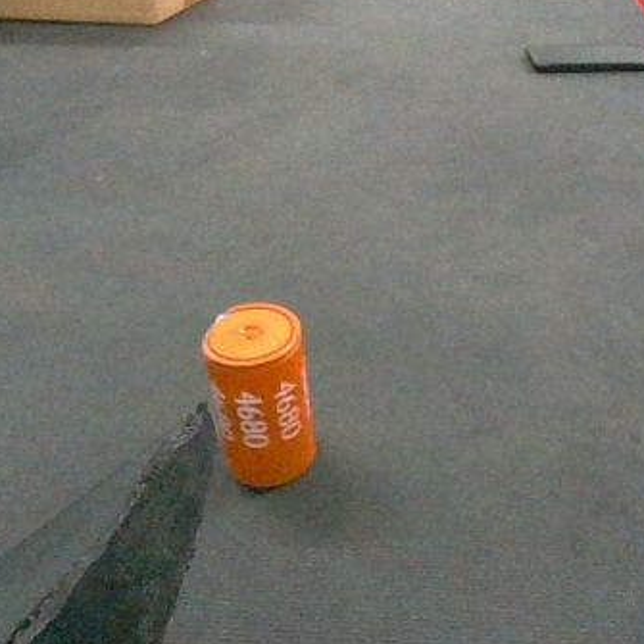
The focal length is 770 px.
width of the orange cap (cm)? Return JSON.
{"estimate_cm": 4.3}
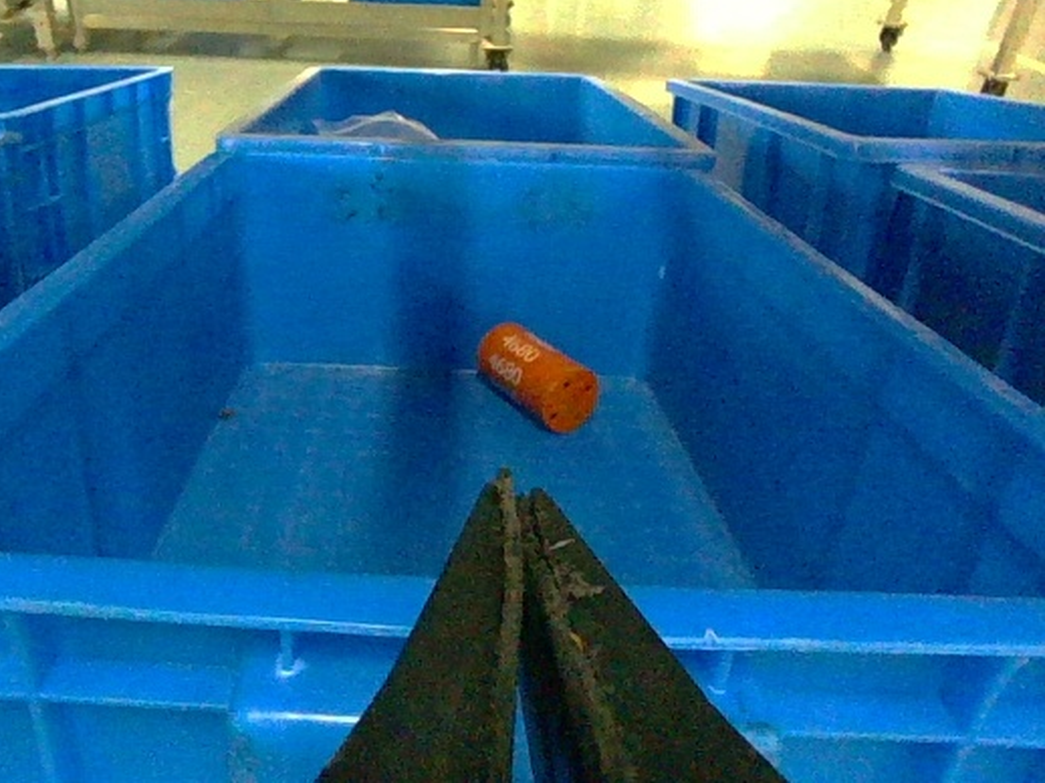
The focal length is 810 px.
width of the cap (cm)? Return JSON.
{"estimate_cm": 4.4}
